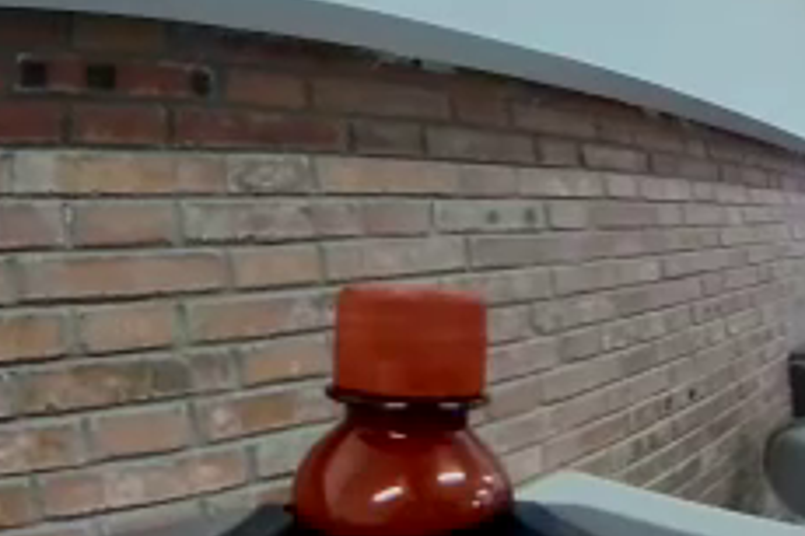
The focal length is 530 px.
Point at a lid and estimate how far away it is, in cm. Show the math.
Position in the image: (400, 338)
Opposite edges: (339, 340), (486, 347)
Apparent span = sqrt((486 - 339)^2 + (347 - 340)^2) = 147 px
Actual span: about 2.7 cm
Distance from the camera = focal length * actual span / apparent span = 530 * 2.7 / 147 = 9.7 cm
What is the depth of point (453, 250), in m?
0.800
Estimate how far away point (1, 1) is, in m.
0.454
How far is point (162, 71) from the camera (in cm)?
60.0
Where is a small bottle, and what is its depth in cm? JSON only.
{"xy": [400, 502], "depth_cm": 8.5}
